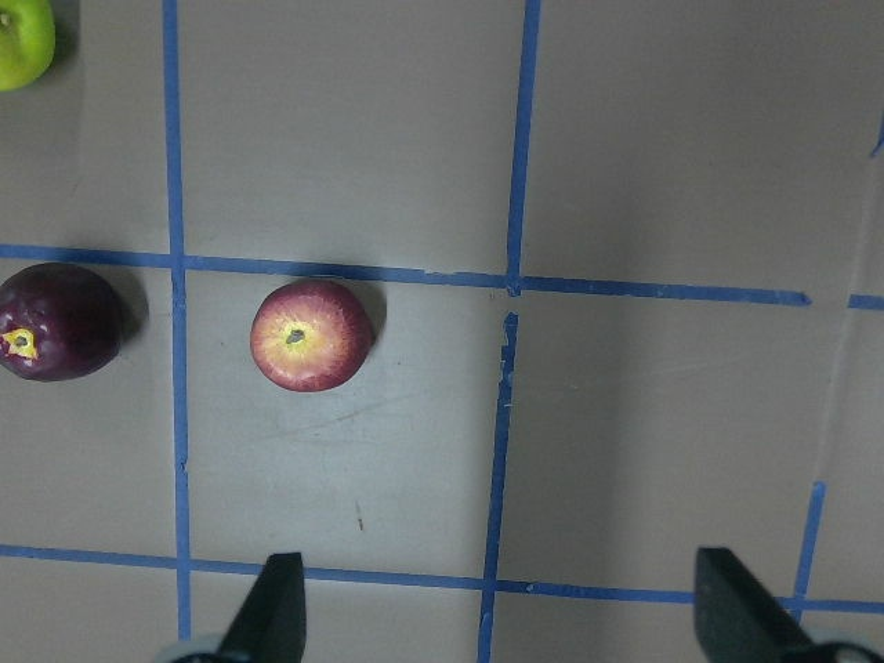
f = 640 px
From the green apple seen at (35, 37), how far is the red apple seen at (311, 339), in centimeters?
About 25.2 centimeters
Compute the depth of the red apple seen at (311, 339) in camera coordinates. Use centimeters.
About 40.2 centimeters
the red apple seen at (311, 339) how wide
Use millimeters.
About 76 millimeters
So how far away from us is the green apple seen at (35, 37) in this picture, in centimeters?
About 39.4 centimeters
